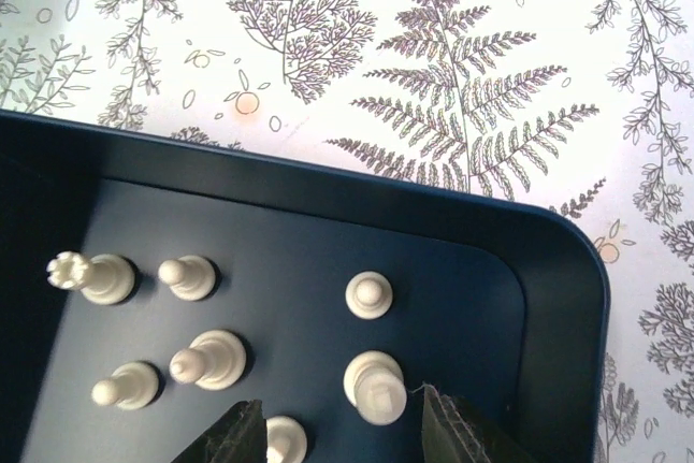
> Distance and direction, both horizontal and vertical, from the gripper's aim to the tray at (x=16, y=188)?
left: 11.6 cm and up: 2.8 cm
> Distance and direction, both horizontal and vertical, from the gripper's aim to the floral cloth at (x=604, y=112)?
right: 9.4 cm and up: 4.8 cm
